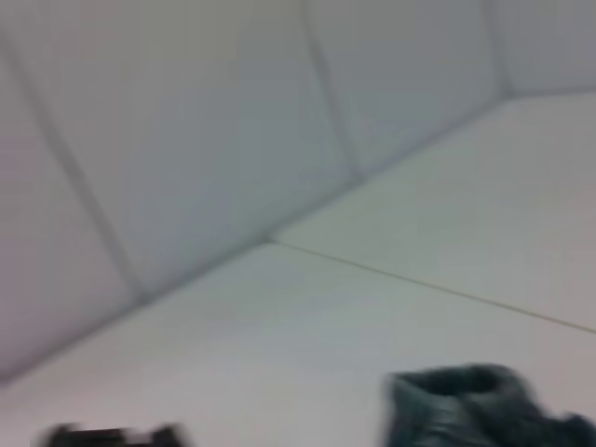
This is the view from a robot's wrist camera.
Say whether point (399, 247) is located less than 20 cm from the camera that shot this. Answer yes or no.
No.
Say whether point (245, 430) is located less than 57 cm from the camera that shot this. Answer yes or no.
Yes.
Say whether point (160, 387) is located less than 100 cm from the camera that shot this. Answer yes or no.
Yes.
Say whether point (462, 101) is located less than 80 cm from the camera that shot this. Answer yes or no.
No.
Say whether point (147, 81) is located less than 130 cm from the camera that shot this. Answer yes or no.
Yes.
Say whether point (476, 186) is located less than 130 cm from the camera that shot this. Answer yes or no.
Yes.
